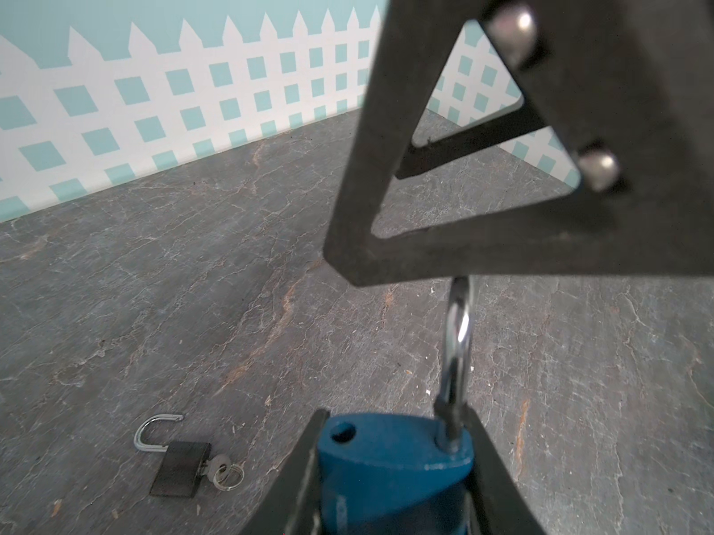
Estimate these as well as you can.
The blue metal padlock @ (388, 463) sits 69 mm from the camera.
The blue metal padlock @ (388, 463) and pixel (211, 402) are 254 mm apart.
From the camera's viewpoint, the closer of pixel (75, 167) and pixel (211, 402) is pixel (211, 402).
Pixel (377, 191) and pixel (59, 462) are 327 mm apart.
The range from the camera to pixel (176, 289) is 347 mm.
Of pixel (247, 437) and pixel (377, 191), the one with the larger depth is pixel (247, 437).
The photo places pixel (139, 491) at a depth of 240 mm.
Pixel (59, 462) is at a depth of 252 mm.
